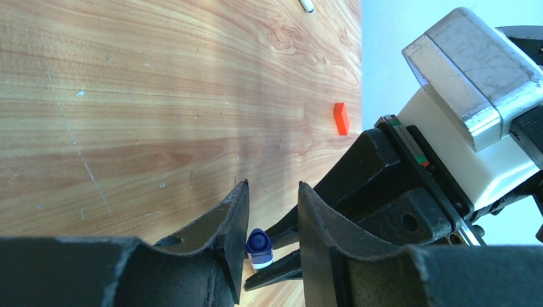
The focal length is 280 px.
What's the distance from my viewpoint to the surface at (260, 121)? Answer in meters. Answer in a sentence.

From the lens, the surface at (260, 121) is about 0.232 m away.

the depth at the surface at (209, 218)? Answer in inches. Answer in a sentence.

From the viewpoint of this photo, the surface at (209, 218) is 3.7 in away.

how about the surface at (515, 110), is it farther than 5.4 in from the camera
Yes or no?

no

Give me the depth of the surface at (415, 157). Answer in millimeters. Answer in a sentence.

Measured from the camera, the surface at (415, 157) is 133 mm away.

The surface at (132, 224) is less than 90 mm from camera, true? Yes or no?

no

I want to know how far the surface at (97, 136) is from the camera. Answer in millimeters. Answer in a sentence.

The surface at (97, 136) has a depth from the camera of 115 mm.

